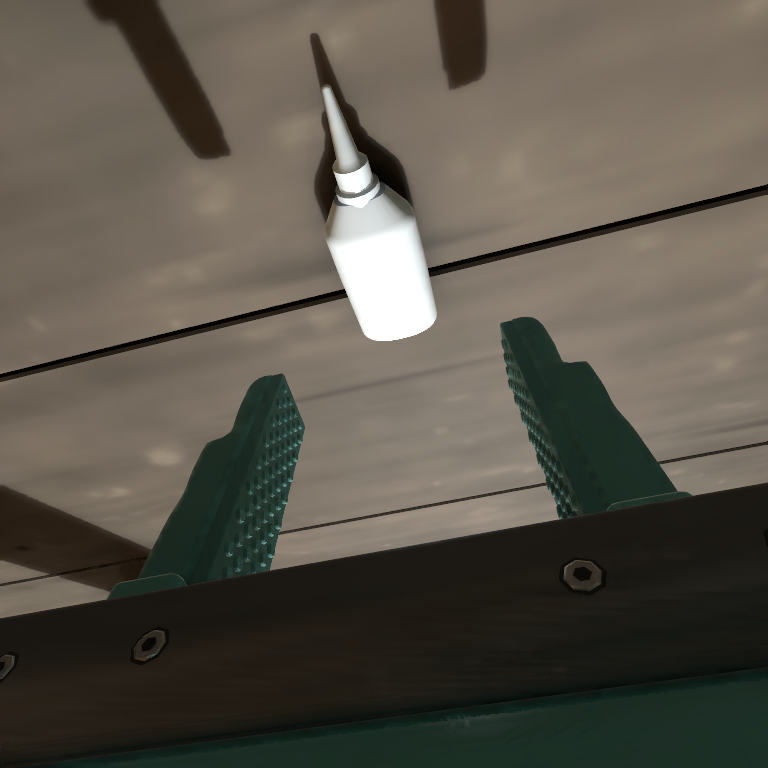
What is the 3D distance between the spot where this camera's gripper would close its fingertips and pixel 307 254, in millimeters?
62

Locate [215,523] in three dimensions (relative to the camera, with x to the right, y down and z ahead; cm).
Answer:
(-3.2, 2.7, 10.1)

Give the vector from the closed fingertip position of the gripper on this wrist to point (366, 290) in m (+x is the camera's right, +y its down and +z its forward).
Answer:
(-0.010, -0.029, 0.024)

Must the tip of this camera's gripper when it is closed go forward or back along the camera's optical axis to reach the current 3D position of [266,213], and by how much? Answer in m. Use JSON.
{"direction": "forward", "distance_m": 0.019}

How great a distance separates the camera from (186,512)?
105 millimetres

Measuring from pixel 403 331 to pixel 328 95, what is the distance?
0.08m

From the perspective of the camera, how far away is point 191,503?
107mm

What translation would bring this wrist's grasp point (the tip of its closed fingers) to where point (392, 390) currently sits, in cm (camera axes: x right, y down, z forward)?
(0.0, 0.5, 9.7)

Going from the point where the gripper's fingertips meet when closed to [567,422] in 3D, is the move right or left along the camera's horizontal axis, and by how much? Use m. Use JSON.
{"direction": "right", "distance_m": 0.030}

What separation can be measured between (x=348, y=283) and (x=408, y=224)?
29 mm

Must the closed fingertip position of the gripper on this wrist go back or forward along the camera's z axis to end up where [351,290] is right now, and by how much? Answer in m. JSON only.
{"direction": "forward", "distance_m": 0.026}

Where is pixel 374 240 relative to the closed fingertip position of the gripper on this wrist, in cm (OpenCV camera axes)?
(-0.7, -4.2, 0.8)

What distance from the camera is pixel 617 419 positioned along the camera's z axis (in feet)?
0.32

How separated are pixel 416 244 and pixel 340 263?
2.5 centimetres

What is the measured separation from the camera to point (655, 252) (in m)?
0.20

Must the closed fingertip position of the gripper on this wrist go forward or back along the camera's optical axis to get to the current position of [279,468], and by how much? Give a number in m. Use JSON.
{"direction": "back", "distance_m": 0.022}

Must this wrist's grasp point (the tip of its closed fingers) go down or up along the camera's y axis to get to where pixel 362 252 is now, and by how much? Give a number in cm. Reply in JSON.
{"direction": "up", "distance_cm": 3.9}

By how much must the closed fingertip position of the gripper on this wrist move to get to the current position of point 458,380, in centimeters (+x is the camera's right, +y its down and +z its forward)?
(3.1, 0.0, 9.6)

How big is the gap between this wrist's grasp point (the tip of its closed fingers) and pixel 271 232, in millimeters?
68

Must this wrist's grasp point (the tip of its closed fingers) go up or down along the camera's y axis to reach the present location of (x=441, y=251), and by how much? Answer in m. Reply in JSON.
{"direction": "up", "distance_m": 0.045}
